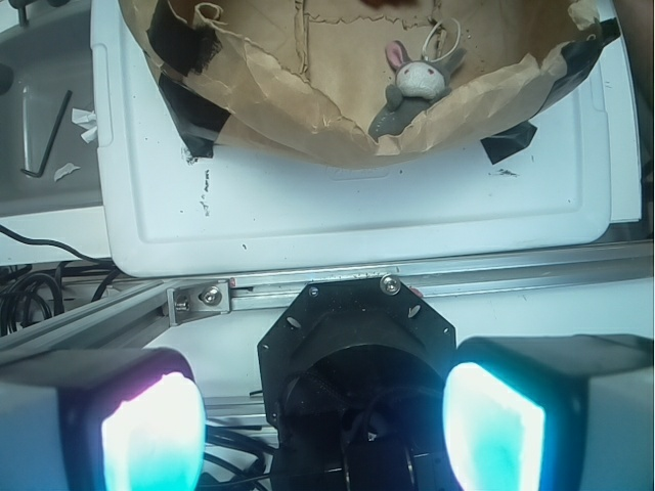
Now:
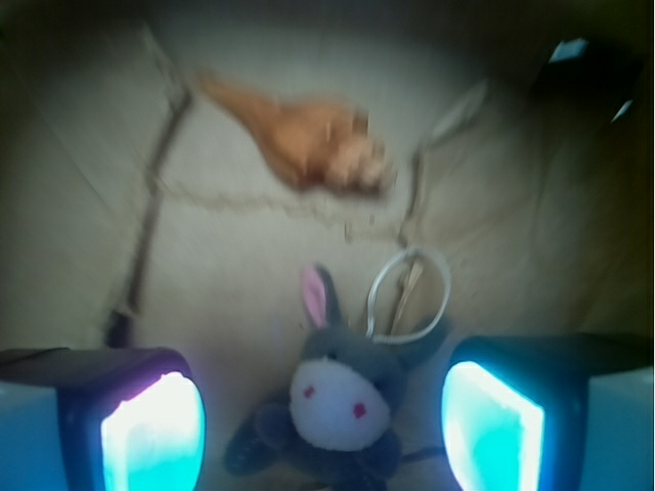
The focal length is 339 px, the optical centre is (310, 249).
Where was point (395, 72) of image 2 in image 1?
out of view
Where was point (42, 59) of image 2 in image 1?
out of view
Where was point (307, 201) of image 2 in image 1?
[384, 11]
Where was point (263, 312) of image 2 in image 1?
[371, 65]
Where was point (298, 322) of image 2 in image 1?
[388, 68]
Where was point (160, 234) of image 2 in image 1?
[316, 36]
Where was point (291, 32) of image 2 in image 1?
out of view
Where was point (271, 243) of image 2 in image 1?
[369, 34]
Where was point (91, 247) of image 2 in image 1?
[285, 45]
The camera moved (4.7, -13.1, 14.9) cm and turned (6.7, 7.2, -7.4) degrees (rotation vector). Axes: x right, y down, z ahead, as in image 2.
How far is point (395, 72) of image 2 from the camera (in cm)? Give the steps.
In image 1: out of view, so can't triangulate
Estimated depth ~ 13.2 cm
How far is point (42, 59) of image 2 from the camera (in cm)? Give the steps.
In image 1: out of view, so can't triangulate
Estimated depth ~ 12.5 cm
